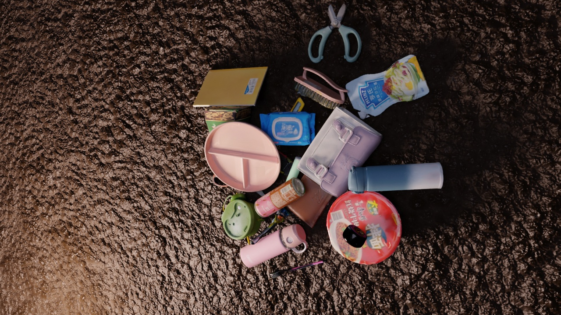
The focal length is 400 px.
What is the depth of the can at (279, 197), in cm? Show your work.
Opposite edges: (256, 211), (303, 183)
Physical span across the view ~ 15.1 cm
Span in the image = sqrt((303 - 256)**2 + (211 - 183)**2) = 55 px
Distance from the camera = focal length * physical span / span in the image = 400 * 15.1 / 55 = 109.8 cm
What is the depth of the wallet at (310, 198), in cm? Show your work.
Opposite edges: (318, 184), (298, 217)
Physical span across the view ~ 10.8 cm
Span in the image = sqrt((318 - 298)**2 + (217 - 184)**2) = 39 px
Distance from the camera = focal length * physical span / span in the image = 400 * 10.8 / 39 = 110.8 cm
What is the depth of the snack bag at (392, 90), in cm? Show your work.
Opposite edges: (351, 103), (422, 73)
Physical span across the view ~ 19.8 cm
Span in the image = sqrt((422 - 351)**2 + (103 - 73)**2) = 77 px
Distance from the camera = focal length * physical span / span in the image = 400 * 19.8 / 77 = 102.9 cm
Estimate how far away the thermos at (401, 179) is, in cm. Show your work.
Opposite edges: (347, 180), (443, 175)
Physical span across the view ~ 23.4 cm
Span in the image = sqrt((443 - 347)**2 + (180 - 175)**2) = 96 px
Distance from the camera = focal length * physical span / span in the image = 400 * 23.4 / 96 = 97.5 cm
